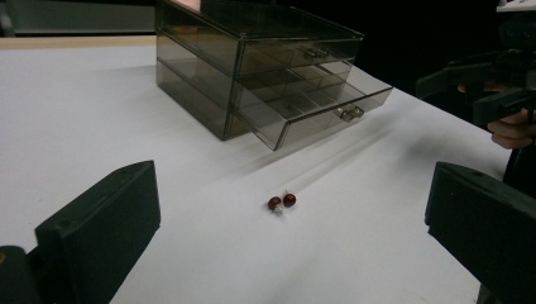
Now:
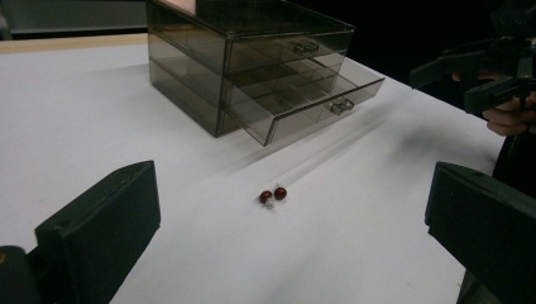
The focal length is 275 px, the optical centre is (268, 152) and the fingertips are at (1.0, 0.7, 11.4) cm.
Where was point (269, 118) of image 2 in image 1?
[281, 122]
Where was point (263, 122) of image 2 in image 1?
[274, 126]
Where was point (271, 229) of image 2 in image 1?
[279, 236]
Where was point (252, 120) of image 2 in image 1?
[262, 124]
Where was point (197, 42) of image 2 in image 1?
[207, 44]
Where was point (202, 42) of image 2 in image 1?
[213, 44]
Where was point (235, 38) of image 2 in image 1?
[248, 40]
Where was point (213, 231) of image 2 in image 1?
[219, 236]
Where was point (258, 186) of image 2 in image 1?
[266, 192]
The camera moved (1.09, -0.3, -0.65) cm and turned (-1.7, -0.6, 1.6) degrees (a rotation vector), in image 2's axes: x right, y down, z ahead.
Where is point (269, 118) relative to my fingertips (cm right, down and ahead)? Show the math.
Match in image 1: (281, 122)
Lens distortion: small
Corrected for the turn = (281, 122) rotated by (1.7, 0.6, -1.6) degrees = (283, 113)
Disparity in x = 283 − 269 = 14 px
Pixels from centre = 283 − 268 = 15 px
Depth = (focal length × move right − pixels from centre × move ahead) ÷ disparity = (275 × 1.09 − 15 × (-0.65)) ÷ 14 = (299.75 − (-9.75)) ÷ 14 = 309.5 ÷ 14 = 22.1 cm
Right of the camera = (x − centre x) × depth ÷ focal length = (269 − 268) × 22.1 ÷ 275 = 0.1 cm
Down from the camera = (y − centre y) × depth ÷ focal length = (118 − 152) × 22.1 ÷ 275 = -2.7 cm
From the fingertips = (right, down, depth) − fingertips = (0.1, -2.7, 22.1) − (1.0, 0.7, 11.4) = (-0.9, -3.4, 10.7) cm
Between the fingers? no
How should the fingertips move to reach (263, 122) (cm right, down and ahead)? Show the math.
Match in image 1: (274, 126)
Lens distortion: small
Corrected for the turn = (274, 126) rotated by (1.7, 0.6, -1.6) degrees = (276, 118)
Disparity in x = 276 − 263 = 13 px
Pixels from centre = 276 − 268 = 8 px
Depth = (focal length × move right − pixels from centre × move ahead) ÷ disparity = (275 × 1.09 − 8 × (-0.65)) ÷ 13 = (299.75 − (-5.2)) ÷ 13 = 304.95 ÷ 13 = 23.5 cm
Right of the camera = (x − centre x) × depth ÷ focal length = (263 − 268) × 23.5 ÷ 275 = -0.4 cm
Down from the camera = (y − centre y) × depth ÷ focal length = (122 − 152) × 23.5 ÷ 275 = -2.6 cm
From the fingertips = (right, down, depth) − fingertips = (-0.4, -2.6, 23.5) − (1.0, 0.7, 11.4) = (-1.4, -3.3, 12.1) cm
Between the fingers? no
